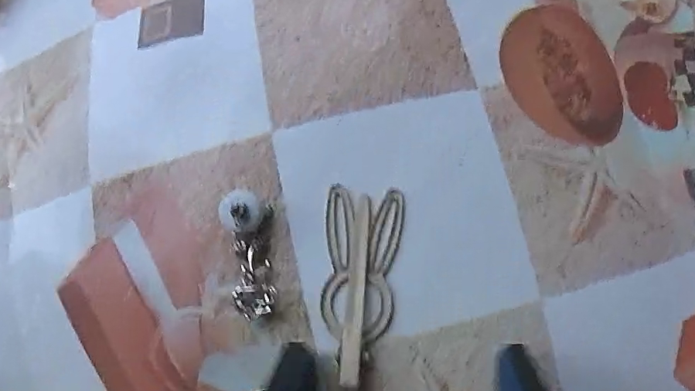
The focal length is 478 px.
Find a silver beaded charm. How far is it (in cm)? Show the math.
Location: (249, 257)
Opposite edges: (244, 191), (252, 321)
Span in the image = √((252 - 244)² + (321 - 191)²) = 130 px
Real span ≈ 3.6 cm
Distance = focal length × real span / span in the image = 478 × 3.6 / 130 = 13.2 cm
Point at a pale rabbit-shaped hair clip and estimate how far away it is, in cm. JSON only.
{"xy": [360, 275], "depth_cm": 12.9}
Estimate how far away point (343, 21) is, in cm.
14.4
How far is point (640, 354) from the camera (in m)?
0.130
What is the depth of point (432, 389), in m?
0.126
